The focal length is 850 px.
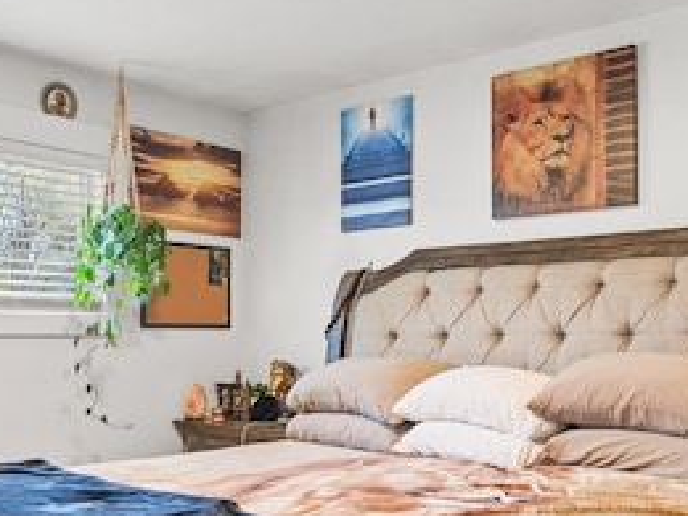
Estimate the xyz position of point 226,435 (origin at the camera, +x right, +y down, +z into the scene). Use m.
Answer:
(-0.52, 0.79, 3.66)

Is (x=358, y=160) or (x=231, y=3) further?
(x=358, y=160)

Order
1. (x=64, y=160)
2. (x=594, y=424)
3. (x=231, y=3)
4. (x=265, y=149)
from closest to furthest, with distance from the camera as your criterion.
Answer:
1. (x=594, y=424)
2. (x=231, y=3)
3. (x=64, y=160)
4. (x=265, y=149)

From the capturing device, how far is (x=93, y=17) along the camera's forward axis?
3.23m

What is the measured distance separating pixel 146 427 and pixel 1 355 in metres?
0.79

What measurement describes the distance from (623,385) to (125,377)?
7.37ft

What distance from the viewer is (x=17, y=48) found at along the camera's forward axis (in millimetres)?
3561

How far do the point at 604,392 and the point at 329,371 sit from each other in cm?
111

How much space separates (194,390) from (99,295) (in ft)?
2.14

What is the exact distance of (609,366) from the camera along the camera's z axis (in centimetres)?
268

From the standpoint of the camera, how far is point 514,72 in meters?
3.57

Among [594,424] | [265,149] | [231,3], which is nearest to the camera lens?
[594,424]

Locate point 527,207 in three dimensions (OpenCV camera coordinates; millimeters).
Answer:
(733, -188, 3473)

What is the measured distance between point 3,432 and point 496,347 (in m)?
2.00

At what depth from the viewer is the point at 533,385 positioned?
2838mm

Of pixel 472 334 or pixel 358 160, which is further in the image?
pixel 358 160

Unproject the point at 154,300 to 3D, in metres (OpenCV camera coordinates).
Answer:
(-0.89, 0.21, 3.97)

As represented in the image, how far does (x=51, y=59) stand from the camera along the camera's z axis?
3.69 metres

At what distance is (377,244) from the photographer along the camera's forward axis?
12.9ft

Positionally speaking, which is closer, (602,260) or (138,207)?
(602,260)

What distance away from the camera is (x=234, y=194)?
14.5ft

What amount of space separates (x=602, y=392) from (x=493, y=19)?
148 cm

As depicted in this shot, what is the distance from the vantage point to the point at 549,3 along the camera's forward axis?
3.15 meters
